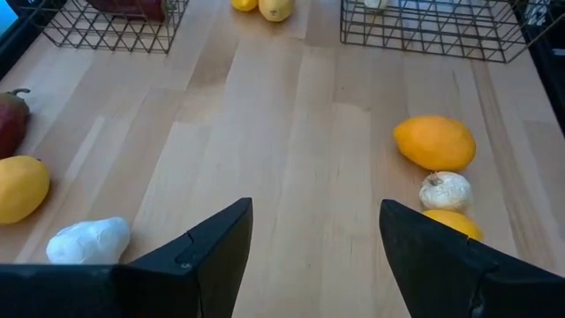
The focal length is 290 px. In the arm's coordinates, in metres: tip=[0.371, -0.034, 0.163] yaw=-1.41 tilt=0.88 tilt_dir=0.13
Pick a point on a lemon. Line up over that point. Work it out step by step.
Lemon: pixel (18, 187)
Spot straight below the gripper: (291, 280)
Error right in the picture ≈ -0.248 m
Error up in the picture ≈ 0.072 m
Picture right, in the arm's axes = (cos(yaw), sin(yaw)) = (cos(-1.41), sin(-1.41)) = (0.160, -0.987)
Picture up, in the arm's axes = (-sin(yaw), cos(yaw)) = (0.987, 0.160)
Move = error right × picture right + error up × picture up = -0.248 × (0.160, -0.987) + 0.072 × (0.987, 0.160) = (0.031, 0.256) m
Target = tip + move = (0.371, -0.034) + (0.031, 0.256) = (0.402, 0.222) m
Distance to move = √(0.031² + 0.256²) = 0.258 m
Lined up already (within 0.02 m)? 0.258 ≥ 0.02, so no
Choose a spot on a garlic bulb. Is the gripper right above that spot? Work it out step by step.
Garlic bulb: pixel (88, 240)
Spot straight below the gripper: (291, 280)
Error right in the picture ≈ -0.161 m
Error up in the picture ≈ 0.021 m
Picture right, in the arm's axes = (cos(yaw), sin(yaw)) = (cos(-1.41), sin(-1.41)) = (0.160, -0.987)
Picture up, in the arm's axes = (-sin(yaw), cos(yaw)) = (0.987, 0.160)
Move = error right × picture right + error up × picture up = -0.161 × (0.160, -0.987) + 0.021 × (0.987, 0.160) = (-0.005, 0.162) m
Target = tip + move = (0.371, -0.034) + (-0.005, 0.162) = (0.366, 0.128) m
Distance to move = √((-0.005)² + 0.162²) = 0.162 m
Lined up (within 0.02 m)? 0.162 ≥ 0.02, so no
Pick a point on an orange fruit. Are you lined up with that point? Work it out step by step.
Orange fruit: pixel (434, 144)
Spot straight below the gripper: (291, 280)
Error right in the picture ≈ 0.141 m
Error up in the picture ≈ 0.119 m
Picture right, in the arm's axes = (cos(yaw), sin(yaw)) = (cos(-1.41), sin(-1.41)) = (0.160, -0.987)
Picture up, in the arm's axes = (-sin(yaw), cos(yaw)) = (0.987, 0.160)
Move = error right × picture right + error up × picture up = 0.141 × (0.160, -0.987) + 0.119 × (0.987, 0.160) = (0.140, -0.120) m
Target = tip + move = (0.371, -0.034) + (0.140, -0.120) = (0.511, -0.154) m
Distance to move = √(0.140² + (-0.120)²) = 0.184 m
Lined up (within 0.02 m)? 0.184 ≥ 0.02, so no
